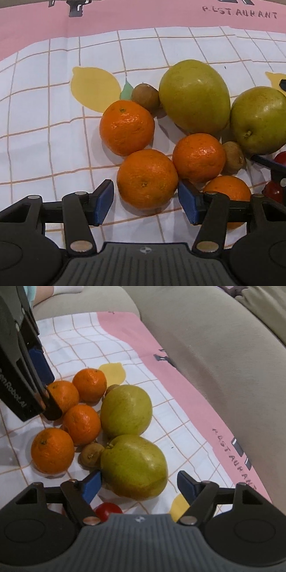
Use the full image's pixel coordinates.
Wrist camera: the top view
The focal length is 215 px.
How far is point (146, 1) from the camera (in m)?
0.283
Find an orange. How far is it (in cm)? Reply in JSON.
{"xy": [147, 178], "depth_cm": 14.6}
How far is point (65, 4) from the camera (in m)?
0.276
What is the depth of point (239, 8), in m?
0.301
